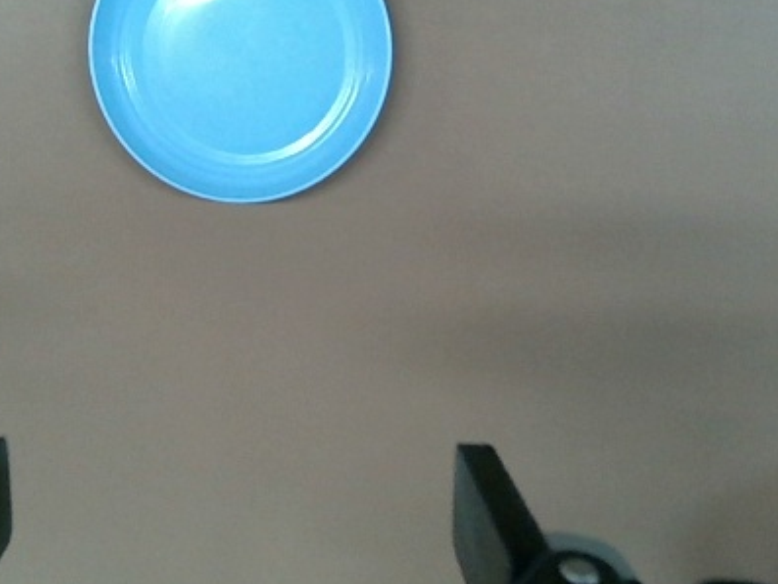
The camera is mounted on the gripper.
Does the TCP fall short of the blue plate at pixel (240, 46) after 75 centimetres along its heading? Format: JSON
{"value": false}
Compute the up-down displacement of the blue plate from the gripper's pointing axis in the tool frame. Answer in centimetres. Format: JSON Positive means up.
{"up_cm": 11.3}
